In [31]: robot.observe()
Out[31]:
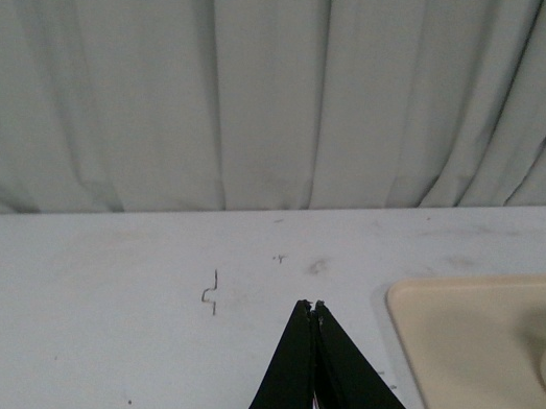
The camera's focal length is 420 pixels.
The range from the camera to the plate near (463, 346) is 38.6 centimeters.
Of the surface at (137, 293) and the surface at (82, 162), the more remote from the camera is the surface at (82, 162).
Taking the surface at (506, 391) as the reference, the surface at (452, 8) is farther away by 9.9 centimeters.
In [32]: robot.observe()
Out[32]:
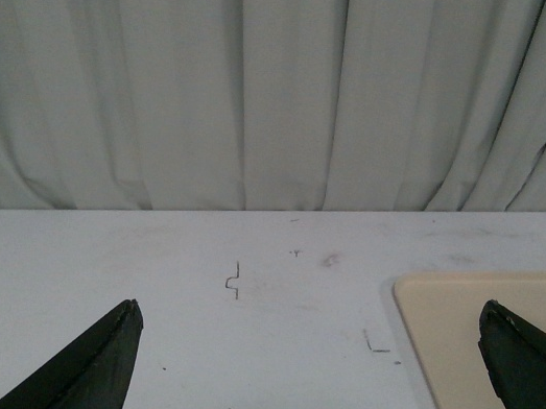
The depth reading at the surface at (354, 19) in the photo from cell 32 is 47.0 centimeters.
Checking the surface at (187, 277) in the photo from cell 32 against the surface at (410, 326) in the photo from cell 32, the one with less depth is the surface at (410, 326) in the photo from cell 32.
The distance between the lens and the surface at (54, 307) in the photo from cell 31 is 42.7 centimeters.
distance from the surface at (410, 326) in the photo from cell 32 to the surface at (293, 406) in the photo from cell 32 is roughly 15.6 centimeters
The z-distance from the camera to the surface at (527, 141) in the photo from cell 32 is 55.4 centimeters.
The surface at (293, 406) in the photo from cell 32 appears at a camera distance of 35.2 centimeters.
